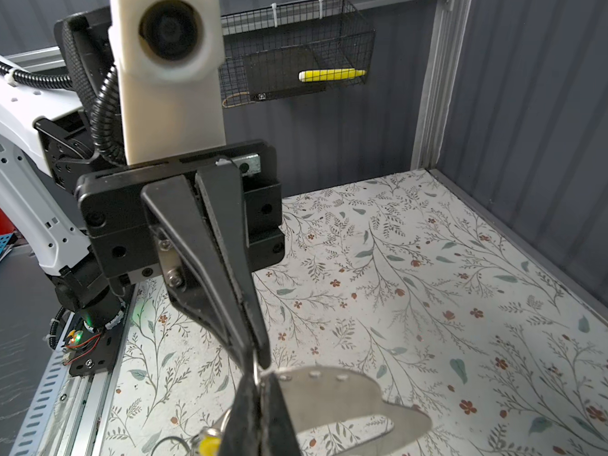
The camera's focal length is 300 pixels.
The point at <376, 250> sits deeper in the scene than the point at <582, 429>, by 22.3cm.
The point at <397, 287> sits deeper in the scene than the point at <339, 426>, by 15.7cm.
The point at <500, 89> sits deeper in the scene than the point at <207, 162>, by 48.9cm.
Looking through the camera, the point at <547, 403> is about 41.7cm away.
A string stretched from the point at <207, 162> to the point at <376, 250> would measure 51.7cm.
